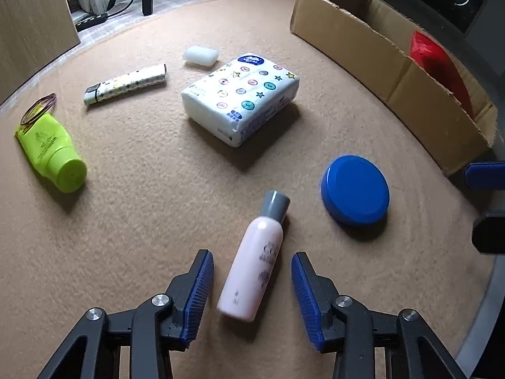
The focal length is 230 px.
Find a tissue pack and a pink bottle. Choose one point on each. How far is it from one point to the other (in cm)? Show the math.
Tissue pack: at (239, 97), depth ≈ 13.9 cm
Pink bottle: at (255, 269), depth ≈ 10.9 cm
Offset in the image plane ≈ 10.0 cm
Depth offset = 13.9 − 10.9 = 3.0 cm
Total distance = √(offset in the image plane² + depth offset²) = √(10.0² + 3.0²) = 10.4 cm
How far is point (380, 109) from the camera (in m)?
0.193
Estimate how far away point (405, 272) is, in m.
0.133
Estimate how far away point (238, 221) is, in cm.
13.8
